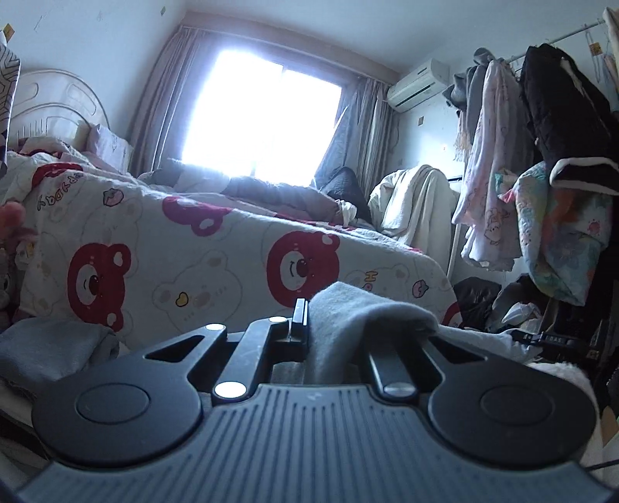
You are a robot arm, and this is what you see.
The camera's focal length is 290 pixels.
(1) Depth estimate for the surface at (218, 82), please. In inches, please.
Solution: I'd estimate 95.5 inches.
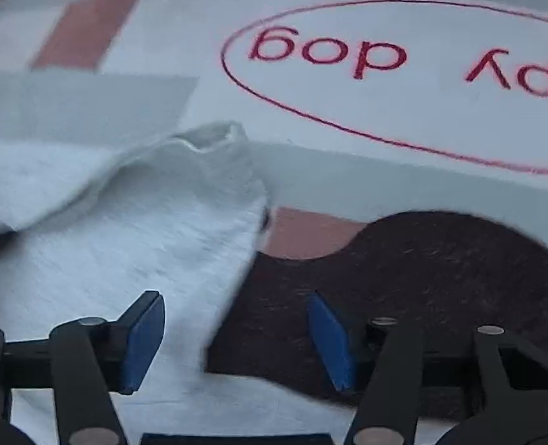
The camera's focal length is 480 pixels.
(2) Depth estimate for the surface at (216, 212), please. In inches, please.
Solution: I'd estimate 7.8 inches.
